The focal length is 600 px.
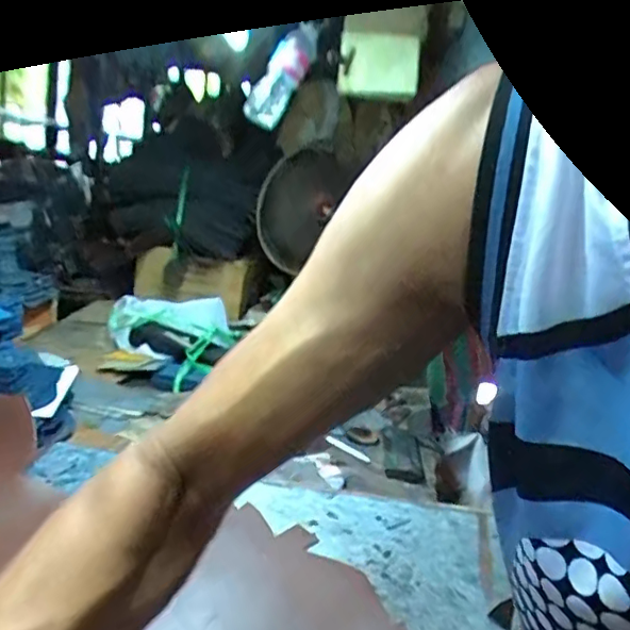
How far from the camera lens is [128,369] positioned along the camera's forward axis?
1129 mm

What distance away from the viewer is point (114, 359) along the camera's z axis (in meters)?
1.165

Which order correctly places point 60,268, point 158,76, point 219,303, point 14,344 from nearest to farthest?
point 14,344, point 219,303, point 60,268, point 158,76

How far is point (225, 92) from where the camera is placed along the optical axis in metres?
1.831

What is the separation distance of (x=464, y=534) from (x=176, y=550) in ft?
1.371

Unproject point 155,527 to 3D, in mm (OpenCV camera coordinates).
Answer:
(-83, 111, 313)

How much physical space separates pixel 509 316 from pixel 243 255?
1.214 m

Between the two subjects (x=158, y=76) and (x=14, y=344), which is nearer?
(x=14, y=344)

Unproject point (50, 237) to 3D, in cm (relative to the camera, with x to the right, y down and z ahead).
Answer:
(-70.1, -20.4, 158.8)

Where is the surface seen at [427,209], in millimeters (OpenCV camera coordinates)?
(50, -47, 267)

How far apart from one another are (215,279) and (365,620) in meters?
1.017

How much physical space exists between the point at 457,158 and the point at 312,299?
0.094 metres

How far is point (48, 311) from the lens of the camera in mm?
1354

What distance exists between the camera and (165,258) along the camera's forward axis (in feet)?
4.946

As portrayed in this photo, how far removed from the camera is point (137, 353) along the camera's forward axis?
118.4 cm

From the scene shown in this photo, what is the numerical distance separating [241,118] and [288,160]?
1.988 ft

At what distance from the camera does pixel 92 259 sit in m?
1.727

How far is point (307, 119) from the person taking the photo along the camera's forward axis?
1474 mm

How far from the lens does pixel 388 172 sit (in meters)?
0.281

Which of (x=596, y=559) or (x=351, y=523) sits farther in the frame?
(x=351, y=523)

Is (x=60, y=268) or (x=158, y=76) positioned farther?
(x=158, y=76)

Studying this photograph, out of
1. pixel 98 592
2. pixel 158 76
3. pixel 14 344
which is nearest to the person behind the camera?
pixel 98 592

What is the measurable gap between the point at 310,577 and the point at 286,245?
42.26 inches
